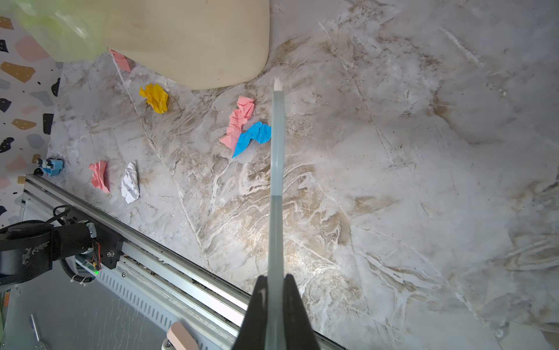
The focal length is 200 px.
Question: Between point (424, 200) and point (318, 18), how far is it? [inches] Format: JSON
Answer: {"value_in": 11.4}

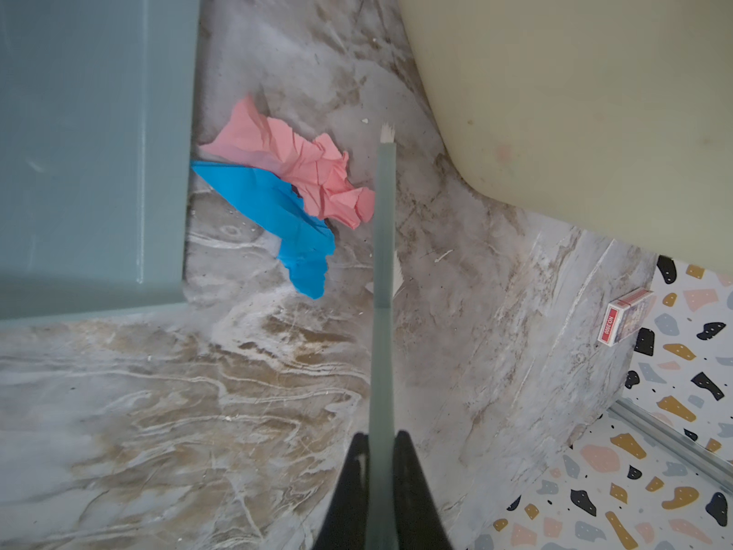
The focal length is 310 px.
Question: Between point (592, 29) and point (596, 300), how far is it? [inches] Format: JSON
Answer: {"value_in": 15.8}

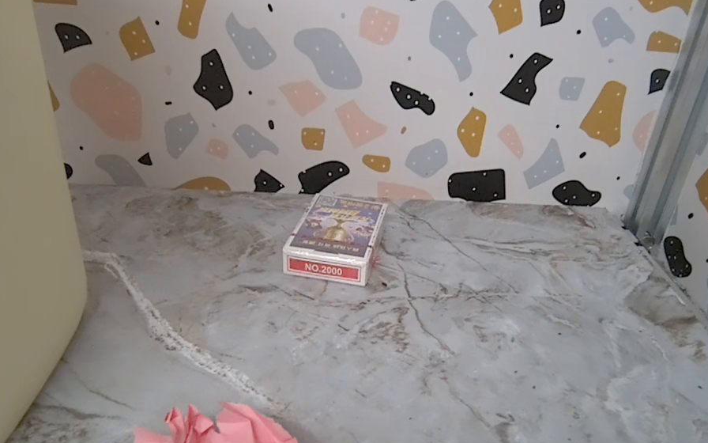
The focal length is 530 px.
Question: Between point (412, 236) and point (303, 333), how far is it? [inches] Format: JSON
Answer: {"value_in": 5.7}

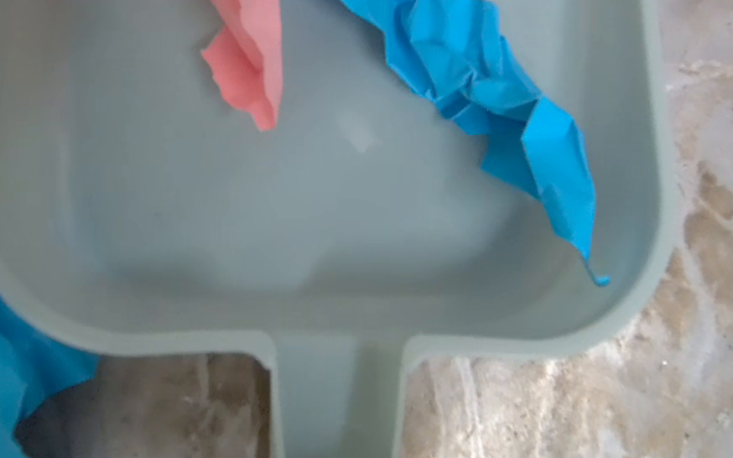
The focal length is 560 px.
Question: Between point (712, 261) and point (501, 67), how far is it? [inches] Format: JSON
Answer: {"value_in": 2.6}

